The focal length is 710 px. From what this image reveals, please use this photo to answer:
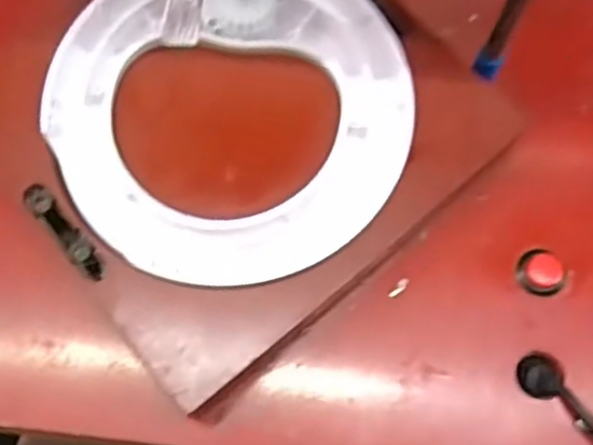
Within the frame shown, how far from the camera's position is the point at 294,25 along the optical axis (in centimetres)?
27.5

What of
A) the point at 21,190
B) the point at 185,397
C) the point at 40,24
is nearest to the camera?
the point at 185,397

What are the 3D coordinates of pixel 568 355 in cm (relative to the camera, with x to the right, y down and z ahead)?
(10.2, 5.0, 27.3)

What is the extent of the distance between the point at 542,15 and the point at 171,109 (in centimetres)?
16.7

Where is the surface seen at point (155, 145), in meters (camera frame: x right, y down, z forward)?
(-0.052, -0.028, 0.262)

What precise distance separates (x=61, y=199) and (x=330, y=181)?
0.099 meters

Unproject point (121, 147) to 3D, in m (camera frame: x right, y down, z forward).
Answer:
(-0.065, -0.028, 0.260)

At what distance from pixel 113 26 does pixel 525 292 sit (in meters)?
0.190

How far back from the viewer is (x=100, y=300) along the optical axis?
0.821 ft

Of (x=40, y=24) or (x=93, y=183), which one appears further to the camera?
(x=40, y=24)

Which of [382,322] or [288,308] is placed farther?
[382,322]

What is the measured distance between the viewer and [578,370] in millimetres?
271

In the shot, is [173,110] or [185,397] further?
[173,110]

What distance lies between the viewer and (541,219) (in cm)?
28.7

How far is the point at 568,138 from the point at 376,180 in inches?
3.71

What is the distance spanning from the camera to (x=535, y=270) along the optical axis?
27.7cm

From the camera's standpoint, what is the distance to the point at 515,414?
264mm

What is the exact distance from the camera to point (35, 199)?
0.849 ft

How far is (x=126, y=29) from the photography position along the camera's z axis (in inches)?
10.81

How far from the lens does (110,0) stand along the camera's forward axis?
27.7cm

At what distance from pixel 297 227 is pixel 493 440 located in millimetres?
105

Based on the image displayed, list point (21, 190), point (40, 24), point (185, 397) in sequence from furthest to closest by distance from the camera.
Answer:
point (40, 24)
point (21, 190)
point (185, 397)
